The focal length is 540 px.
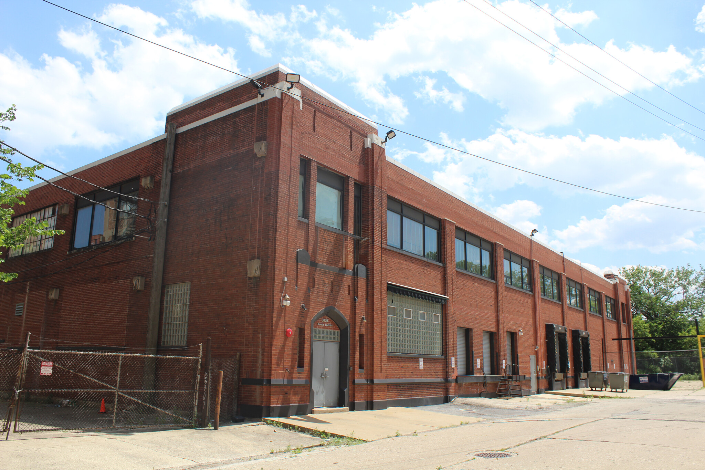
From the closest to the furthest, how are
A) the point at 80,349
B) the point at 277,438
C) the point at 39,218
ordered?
the point at 277,438, the point at 80,349, the point at 39,218

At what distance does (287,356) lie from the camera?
14828mm

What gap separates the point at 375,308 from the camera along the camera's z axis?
1802 cm

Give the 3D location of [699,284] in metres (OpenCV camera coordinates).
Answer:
(43.67, 6.28, 68.31)

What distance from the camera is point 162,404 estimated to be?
52.6 ft

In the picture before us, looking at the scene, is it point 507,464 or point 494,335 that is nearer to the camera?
point 507,464

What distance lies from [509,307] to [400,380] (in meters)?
11.3

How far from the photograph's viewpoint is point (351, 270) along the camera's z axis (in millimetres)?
17641

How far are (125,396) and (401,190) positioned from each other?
12.2m

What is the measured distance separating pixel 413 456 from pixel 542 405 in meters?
14.5

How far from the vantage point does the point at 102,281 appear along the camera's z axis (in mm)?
19688

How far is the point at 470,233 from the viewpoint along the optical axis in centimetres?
2562

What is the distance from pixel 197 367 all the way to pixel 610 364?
3946cm

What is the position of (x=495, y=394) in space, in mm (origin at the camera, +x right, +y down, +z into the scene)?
(6687, 7435, 25391)

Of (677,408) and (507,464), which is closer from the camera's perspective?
(507,464)

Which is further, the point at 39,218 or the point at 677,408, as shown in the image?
the point at 39,218

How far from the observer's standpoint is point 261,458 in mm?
9992

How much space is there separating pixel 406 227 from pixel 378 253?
116 inches

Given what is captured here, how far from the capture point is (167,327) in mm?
17125

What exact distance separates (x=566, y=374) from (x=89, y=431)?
29.3 meters

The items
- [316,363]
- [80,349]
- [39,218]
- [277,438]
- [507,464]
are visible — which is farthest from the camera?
[39,218]

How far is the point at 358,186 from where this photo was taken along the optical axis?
62.1 ft

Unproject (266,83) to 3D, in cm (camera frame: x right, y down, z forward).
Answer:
(-256, -451, 1612)
